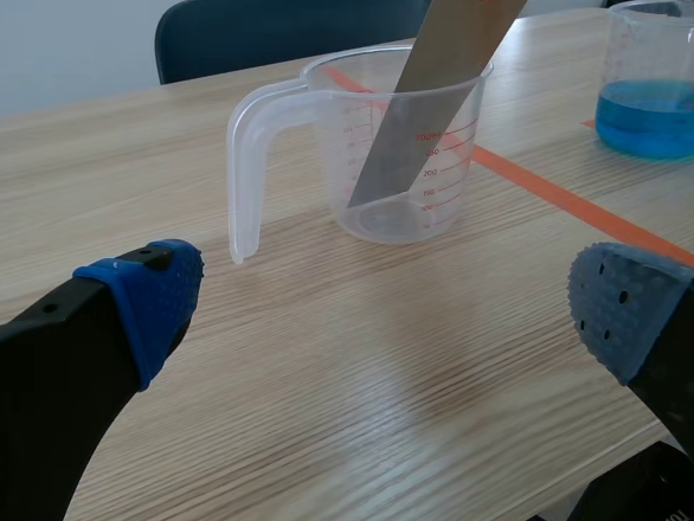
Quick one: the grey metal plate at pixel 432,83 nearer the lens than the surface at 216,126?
yes

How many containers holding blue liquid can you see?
I can see one container holding blue liquid.

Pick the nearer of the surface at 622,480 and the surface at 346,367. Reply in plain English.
Closer: the surface at 346,367

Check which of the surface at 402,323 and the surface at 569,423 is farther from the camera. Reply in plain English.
The surface at 402,323 is further.

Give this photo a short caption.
Measuring cups on a wooden table

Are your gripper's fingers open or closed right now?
My gripper is open, with its two fingers spread wide apart.

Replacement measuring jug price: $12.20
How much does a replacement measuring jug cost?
A replacement measuring jug costs $12.20.

